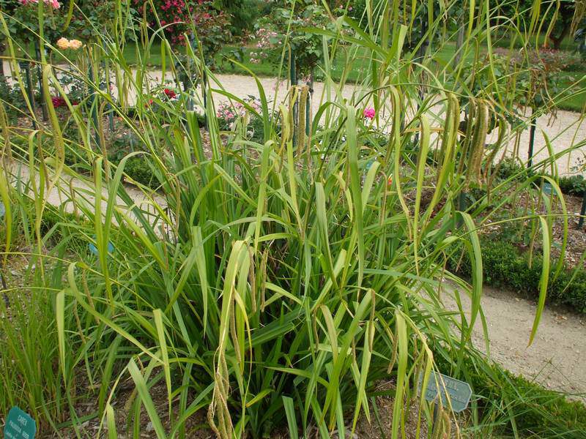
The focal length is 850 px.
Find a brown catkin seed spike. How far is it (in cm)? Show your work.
Position in the image: (477, 144)
Edge pixels: (466, 186), (483, 102)
Size in pixels = √((483 - 466)² + (186 - 102)²) = 86 px
Actual size ≈ 16.7 cm
Depth = focal length · actual size / size in pixels = 850 · 16.7 / 86 = 165.1 cm
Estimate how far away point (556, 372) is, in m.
2.341
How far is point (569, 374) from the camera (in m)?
2.328
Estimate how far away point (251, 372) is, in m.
1.947
